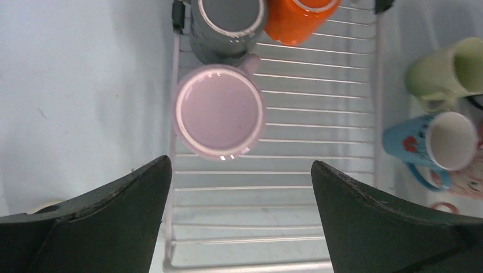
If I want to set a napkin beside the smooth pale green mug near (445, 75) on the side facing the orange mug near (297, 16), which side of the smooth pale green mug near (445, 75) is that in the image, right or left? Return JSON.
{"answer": "left"}
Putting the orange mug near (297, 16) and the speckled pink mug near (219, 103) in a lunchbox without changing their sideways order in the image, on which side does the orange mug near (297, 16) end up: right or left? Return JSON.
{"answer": "right"}
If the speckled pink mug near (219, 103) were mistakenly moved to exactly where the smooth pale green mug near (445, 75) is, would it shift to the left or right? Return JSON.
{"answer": "right"}
